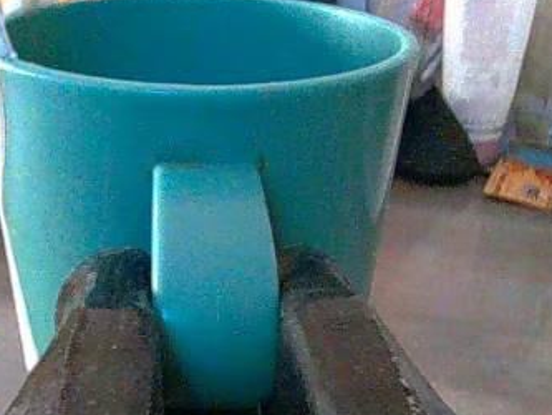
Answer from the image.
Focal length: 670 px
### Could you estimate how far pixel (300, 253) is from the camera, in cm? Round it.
about 9cm

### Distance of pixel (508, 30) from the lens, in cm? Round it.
about 49cm

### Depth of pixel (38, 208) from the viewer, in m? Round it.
about 0.11m

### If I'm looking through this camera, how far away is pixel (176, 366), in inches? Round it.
about 3in

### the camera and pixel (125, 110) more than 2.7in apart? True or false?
true

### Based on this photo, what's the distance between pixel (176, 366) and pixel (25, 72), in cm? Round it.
about 5cm

